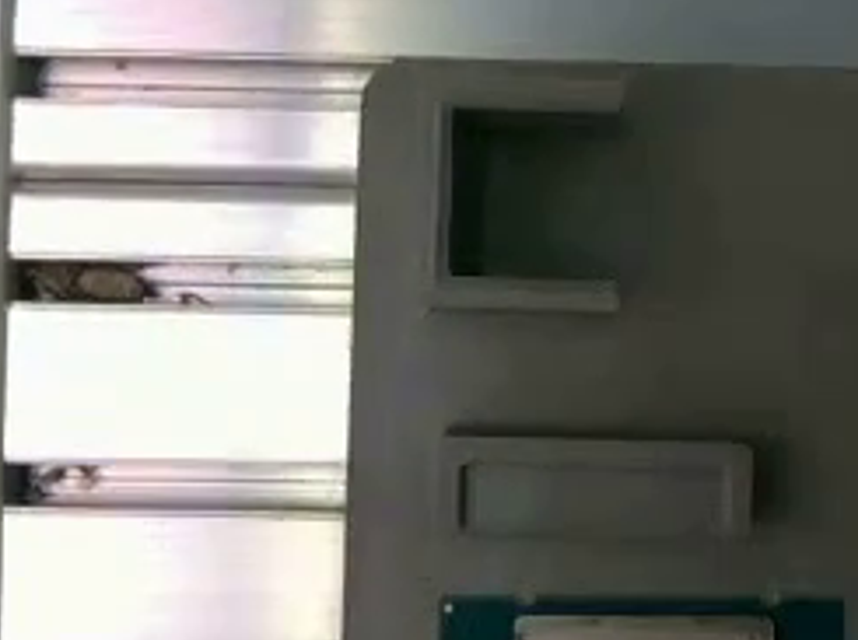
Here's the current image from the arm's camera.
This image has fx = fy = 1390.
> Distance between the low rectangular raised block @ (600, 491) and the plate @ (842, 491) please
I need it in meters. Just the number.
0.049
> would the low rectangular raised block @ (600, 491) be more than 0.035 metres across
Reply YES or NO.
NO
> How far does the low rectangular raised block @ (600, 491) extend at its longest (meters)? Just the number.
0.054
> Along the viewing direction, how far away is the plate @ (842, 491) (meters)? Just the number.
0.267
